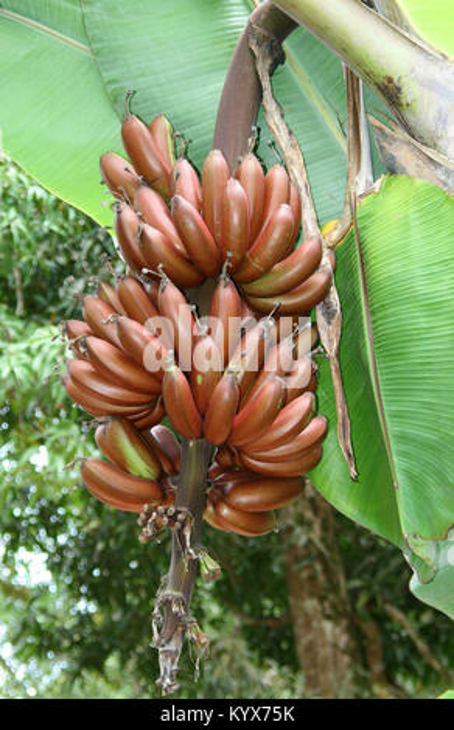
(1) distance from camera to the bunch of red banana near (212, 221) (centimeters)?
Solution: About 153.5 cm.
